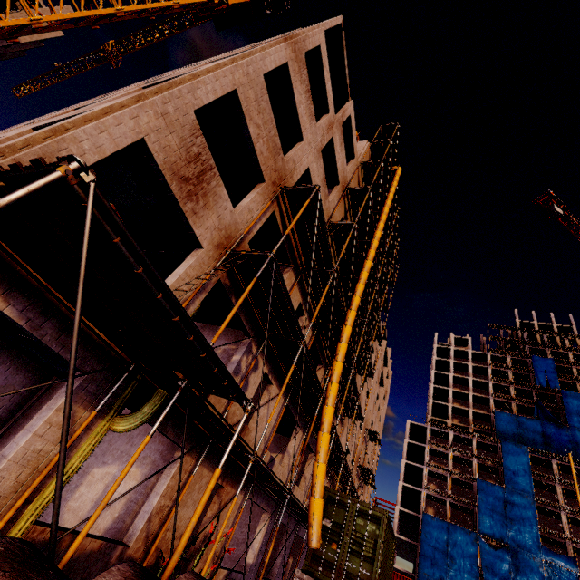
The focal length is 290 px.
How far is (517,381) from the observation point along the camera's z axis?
64312 mm

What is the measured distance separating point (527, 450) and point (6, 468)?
71.6 metres

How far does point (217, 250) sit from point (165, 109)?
3.61 meters

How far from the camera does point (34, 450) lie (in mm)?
4906

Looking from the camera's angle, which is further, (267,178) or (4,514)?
(267,178)

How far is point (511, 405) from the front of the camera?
207ft

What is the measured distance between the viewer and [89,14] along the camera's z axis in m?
14.7

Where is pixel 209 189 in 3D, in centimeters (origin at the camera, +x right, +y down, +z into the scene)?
(-222, -277, 802)

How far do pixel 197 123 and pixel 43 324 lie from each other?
573cm

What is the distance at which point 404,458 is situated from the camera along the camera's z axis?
57.2 meters

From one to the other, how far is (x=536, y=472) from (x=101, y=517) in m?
67.8

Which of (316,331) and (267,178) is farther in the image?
(316,331)

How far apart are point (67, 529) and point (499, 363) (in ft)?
274

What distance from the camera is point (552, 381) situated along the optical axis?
6250 centimetres

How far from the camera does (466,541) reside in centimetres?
4559

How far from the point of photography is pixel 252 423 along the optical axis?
37.8ft

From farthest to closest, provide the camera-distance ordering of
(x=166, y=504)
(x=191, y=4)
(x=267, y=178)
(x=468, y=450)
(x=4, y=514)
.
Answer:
1. (x=468, y=450)
2. (x=191, y=4)
3. (x=267, y=178)
4. (x=166, y=504)
5. (x=4, y=514)

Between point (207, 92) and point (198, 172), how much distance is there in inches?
82.7

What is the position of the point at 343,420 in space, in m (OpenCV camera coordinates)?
(4.48, 10.99, 24.52)

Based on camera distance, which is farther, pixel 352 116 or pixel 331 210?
pixel 352 116

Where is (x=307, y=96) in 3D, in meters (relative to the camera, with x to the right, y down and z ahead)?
(0.79, -8.60, 12.89)

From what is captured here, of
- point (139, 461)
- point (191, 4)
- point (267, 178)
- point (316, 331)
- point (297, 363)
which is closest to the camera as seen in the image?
point (139, 461)

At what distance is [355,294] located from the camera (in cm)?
1502
